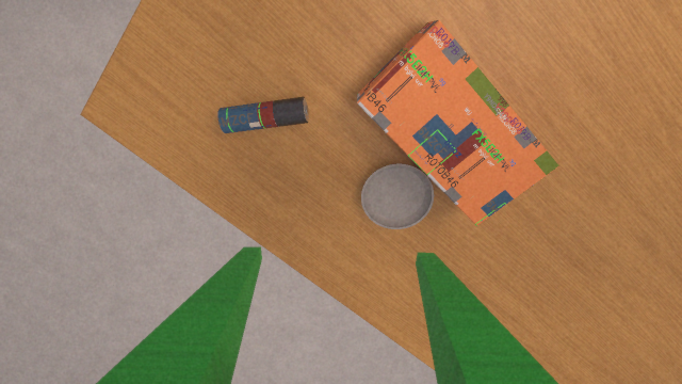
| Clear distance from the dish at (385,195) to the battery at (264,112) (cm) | 6.9 |
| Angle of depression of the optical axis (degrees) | 66 |
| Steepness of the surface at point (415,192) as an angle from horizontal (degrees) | 0 |
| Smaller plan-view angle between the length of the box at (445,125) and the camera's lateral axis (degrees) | 44 |
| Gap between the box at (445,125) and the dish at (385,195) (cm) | 0.5 |
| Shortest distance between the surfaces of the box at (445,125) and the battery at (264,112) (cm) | 4.1 |
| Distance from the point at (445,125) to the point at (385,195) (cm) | 9.3 |
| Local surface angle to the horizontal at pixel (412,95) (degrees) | 0 |
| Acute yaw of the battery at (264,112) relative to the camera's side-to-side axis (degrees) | 8 |
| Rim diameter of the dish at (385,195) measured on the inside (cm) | 6.0 |
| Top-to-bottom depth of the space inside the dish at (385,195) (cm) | 0.8 |
